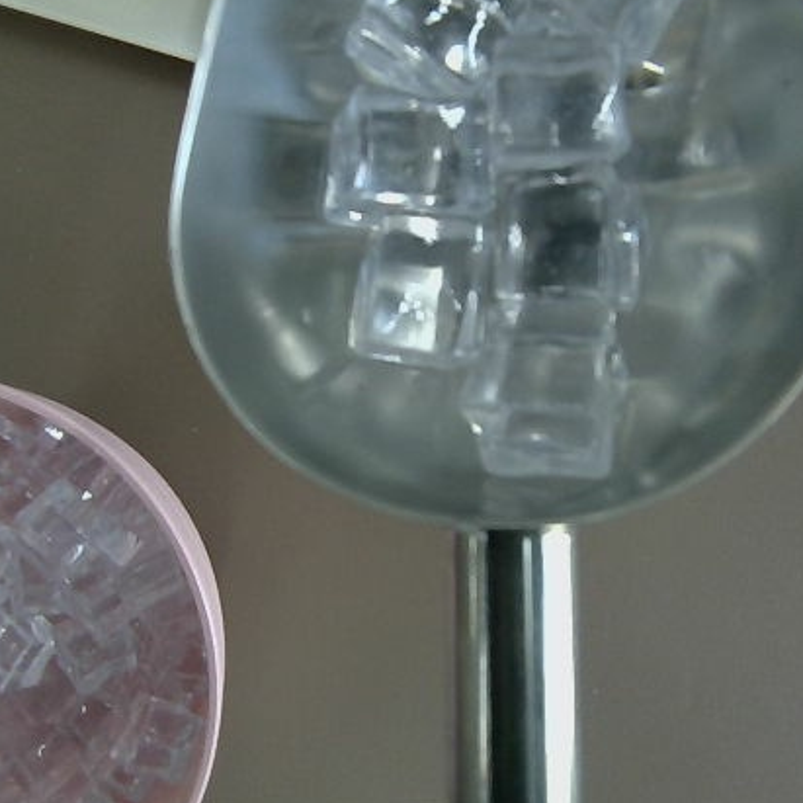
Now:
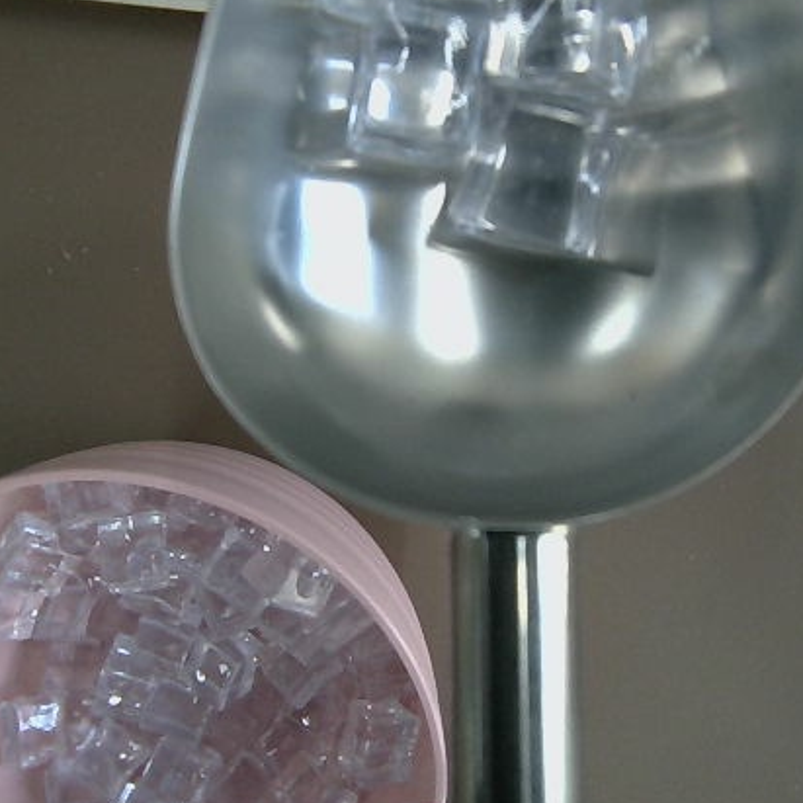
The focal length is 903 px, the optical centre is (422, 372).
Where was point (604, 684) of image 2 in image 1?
[394, 744]
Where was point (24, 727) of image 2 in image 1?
out of view
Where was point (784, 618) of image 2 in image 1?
hidden
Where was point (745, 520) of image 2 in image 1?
hidden
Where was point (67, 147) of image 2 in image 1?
out of view
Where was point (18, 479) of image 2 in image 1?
out of view
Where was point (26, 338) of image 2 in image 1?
out of view
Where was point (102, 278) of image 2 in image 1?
out of view
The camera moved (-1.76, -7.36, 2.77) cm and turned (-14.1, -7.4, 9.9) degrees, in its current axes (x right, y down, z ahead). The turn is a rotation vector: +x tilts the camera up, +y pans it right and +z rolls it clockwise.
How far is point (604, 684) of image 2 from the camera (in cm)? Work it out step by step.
Match in image 1: (394, 744)
Lens distortion: small
With the camera's turn undone = (394, 744) rotated by (14.1, 7.4, -9.9) degrees = (551, 496)
Disparity in y = 496 - 684 = -188 px
Pixels from centre = 496 - 372 = 124 px
Depth = (focal length · move down - pixels from centre · move ahead) / disparity = (903 · (-7.36) - 124 · 2.77) / (-188) = (-6646.08 - 343.48) / (-188) = -6989.56 / (-188) = 37.2 cm
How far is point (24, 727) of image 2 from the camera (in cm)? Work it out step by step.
Match in image 1: out of view, so can't triangulate
Estimated depth ≈ 33.8 cm
